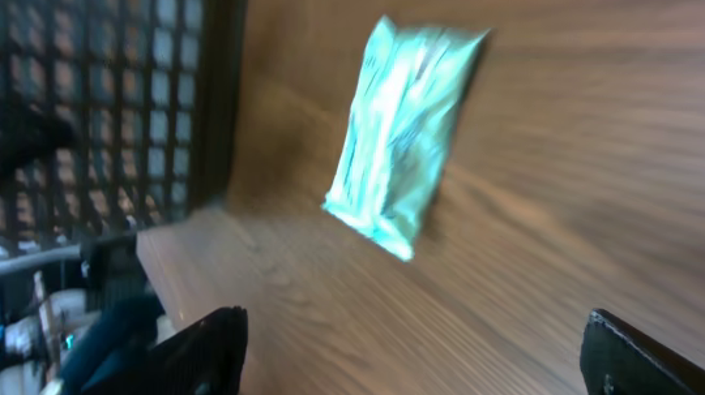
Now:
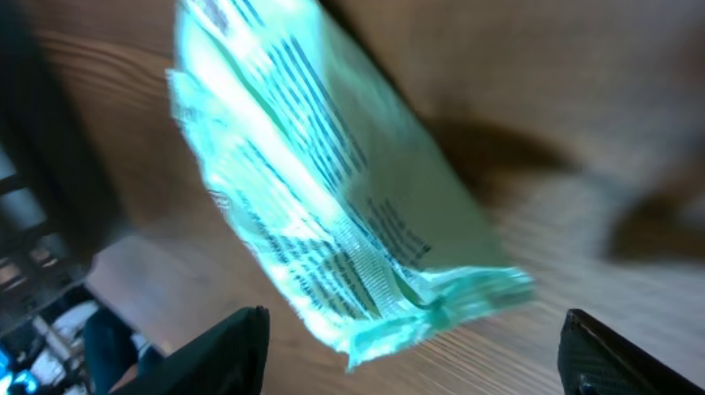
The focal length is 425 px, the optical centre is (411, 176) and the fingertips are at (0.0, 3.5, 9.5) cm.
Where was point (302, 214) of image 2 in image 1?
[364, 172]
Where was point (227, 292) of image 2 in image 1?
[273, 260]
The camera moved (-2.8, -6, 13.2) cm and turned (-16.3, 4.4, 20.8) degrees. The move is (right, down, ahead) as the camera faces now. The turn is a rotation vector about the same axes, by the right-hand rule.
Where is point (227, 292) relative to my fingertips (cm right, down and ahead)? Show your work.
In image 1: (273, 260)
Lens distortion: small
Corrected for the turn = (273, 260) rotated by (16.3, -4.4, -20.8) degrees = (259, 190)
Disparity in y = 190 − 292 = -102 px
Pixels from centre = 190 − 176 = 14 px
Depth = (focal length × move down − pixels from centre × move ahead) ÷ disparity = (425 × (-6) − 14 × 13.2) ÷ (-102) = (-2550 − 184.8) ÷ (-102) = -2734.8 ÷ (-102) = 26.8 cm
Right of the camera = (x − centre x) × depth ÷ focal length = (227 − 411) × 26.8 ÷ 425 = -11.6 cm
Down from the camera = (y − centre y) × depth ÷ focal length = (292 − 176) × 26.8 ÷ 425 = 7.3 cm
From the fingertips = (right, down, depth) − fingertips = (-11.6, 7.3, 26.8) − (0.0, 3.5, 9.5) = (-11.6, 3.8, 17.3) cm
Between the fingers? no
